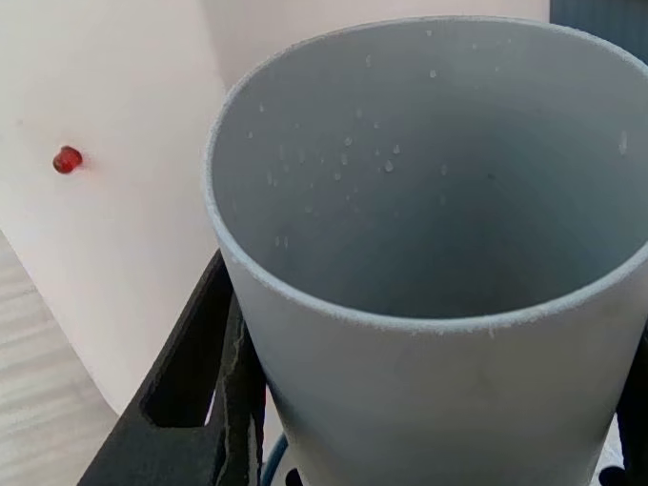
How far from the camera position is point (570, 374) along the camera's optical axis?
7.1 centimetres

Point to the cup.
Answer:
(445, 315)

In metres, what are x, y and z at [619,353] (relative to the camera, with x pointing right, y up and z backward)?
(0.038, -0.014, -0.076)

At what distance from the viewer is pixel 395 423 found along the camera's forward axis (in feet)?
0.249

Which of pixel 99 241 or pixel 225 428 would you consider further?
pixel 99 241

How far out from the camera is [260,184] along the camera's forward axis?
108mm

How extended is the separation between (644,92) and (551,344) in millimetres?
45

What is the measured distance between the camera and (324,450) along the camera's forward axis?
0.092 m

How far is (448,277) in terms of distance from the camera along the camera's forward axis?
14.3cm

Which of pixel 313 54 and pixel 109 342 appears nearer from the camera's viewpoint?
pixel 313 54

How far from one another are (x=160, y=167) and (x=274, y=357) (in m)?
0.086

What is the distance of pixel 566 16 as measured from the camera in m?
1.280

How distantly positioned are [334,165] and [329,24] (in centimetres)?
4.5

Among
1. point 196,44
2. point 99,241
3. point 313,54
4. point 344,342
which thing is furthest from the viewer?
point 99,241

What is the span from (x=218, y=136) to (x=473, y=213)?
0.061 m

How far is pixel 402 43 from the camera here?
113 mm

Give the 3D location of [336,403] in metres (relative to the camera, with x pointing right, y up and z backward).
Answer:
(0.002, -0.021, -0.079)

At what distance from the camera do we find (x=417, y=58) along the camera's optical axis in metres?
0.115
